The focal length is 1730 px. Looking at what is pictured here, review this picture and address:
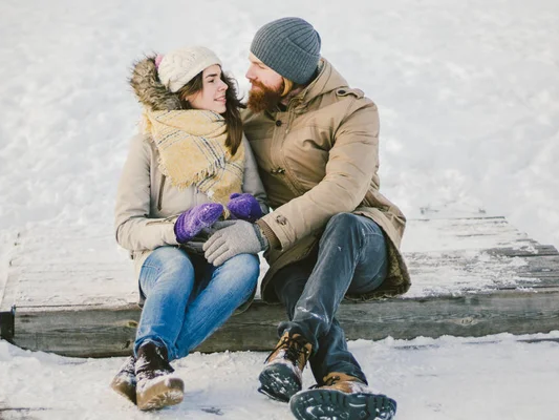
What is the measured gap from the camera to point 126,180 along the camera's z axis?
7487mm

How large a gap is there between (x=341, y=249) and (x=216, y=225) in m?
0.64

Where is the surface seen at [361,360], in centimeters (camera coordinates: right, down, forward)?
(36, 65, 754)

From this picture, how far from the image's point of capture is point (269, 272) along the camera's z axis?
7562mm

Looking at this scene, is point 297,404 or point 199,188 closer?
point 297,404

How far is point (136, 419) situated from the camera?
20.8 feet

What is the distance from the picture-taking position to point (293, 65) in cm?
780

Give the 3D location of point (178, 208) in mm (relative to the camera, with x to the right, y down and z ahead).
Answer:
(-442, -7, 7610)

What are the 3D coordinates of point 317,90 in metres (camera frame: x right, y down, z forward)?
(0.17, -0.54, 7.80)

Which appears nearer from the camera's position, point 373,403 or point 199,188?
point 373,403

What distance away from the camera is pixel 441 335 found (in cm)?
796

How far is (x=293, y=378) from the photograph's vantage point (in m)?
6.30

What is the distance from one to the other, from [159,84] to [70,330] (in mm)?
1147

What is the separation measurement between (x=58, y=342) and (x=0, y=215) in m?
3.19

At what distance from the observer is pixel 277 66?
307 inches

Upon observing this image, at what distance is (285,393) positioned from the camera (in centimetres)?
638

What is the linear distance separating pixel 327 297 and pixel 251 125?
173cm

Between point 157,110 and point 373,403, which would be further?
point 157,110

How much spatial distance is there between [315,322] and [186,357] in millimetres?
1226

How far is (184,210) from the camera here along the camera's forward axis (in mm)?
7625

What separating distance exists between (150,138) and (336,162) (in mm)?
825
